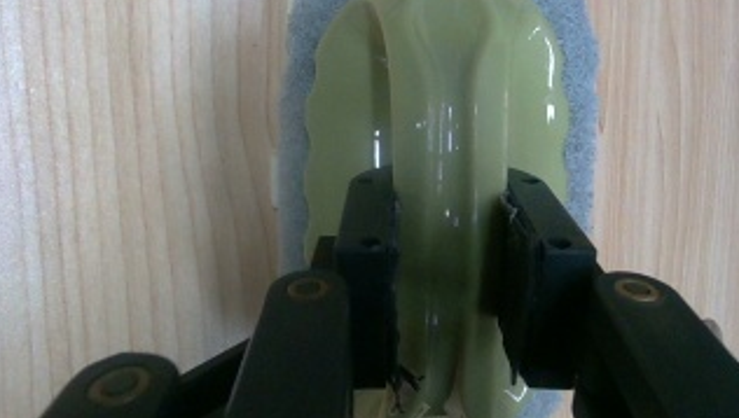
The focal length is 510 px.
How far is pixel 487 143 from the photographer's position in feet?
0.297

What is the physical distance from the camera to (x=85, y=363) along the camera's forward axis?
0.488 ft

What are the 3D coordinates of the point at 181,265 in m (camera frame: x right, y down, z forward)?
(-0.057, 0.017, 0.158)

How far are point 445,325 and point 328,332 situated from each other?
1.32 inches

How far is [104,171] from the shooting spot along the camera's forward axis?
14.5 centimetres

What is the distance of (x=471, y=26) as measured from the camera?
9.1 centimetres

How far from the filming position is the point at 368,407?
9.5 centimetres

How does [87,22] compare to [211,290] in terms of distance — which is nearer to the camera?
[87,22]

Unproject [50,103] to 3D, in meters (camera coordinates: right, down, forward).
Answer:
(-0.084, -0.028, 0.136)

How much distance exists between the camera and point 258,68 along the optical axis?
161 mm

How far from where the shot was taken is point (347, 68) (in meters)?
0.100

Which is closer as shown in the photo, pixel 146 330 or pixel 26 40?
pixel 26 40

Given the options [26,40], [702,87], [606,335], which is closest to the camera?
[606,335]

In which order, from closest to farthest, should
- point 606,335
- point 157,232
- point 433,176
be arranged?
1. point 606,335
2. point 433,176
3. point 157,232

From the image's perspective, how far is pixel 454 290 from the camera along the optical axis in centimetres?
9.0

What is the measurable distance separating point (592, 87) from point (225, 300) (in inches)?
4.98

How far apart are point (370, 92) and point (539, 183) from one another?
0.037 metres

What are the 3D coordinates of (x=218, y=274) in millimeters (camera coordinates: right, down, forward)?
(-47, 21, 164)

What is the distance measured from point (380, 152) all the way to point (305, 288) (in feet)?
0.120

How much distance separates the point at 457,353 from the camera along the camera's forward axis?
3.60 inches

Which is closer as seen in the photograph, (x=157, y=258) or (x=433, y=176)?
(x=433, y=176)

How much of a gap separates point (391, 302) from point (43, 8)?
0.404 feet

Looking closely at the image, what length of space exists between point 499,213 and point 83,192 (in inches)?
4.51
